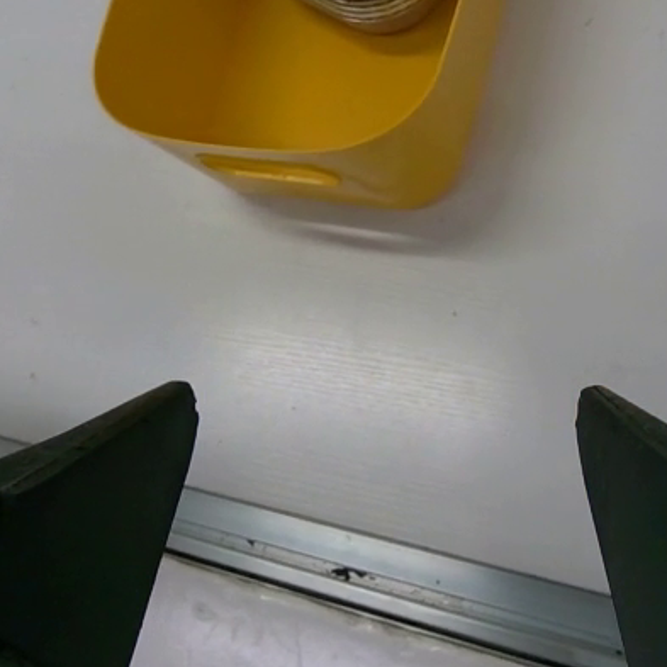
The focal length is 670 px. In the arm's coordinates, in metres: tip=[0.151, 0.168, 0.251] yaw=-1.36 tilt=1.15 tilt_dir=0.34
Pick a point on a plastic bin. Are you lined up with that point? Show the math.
Plastic bin: at (285, 100)
Going straight down, the gripper lands at: (519, 456)
Error right in the image ~ -0.154 m
Error up in the image ~ 0.246 m
Image right, in the arm's axes = (cos(yaw), sin(yaw)) = (cos(-1.36), sin(-1.36)) = (0.209, -0.978)
Image up, in the arm's axes = (-sin(yaw), cos(yaw)) = (0.978, 0.209)
Move = error right * image right + error up * image up = -0.154 * (0.209, -0.978) + 0.246 * (0.978, 0.209) = (0.208, 0.202) m
New position = tip + move = (0.151, 0.168) + (0.208, 0.202) = (0.359, 0.370) m
Length of the move = sqrt(0.208**2 + 0.202**2) = 0.290 m
Lined up (within 0.02 m)? 0.290 >= 0.02, so no
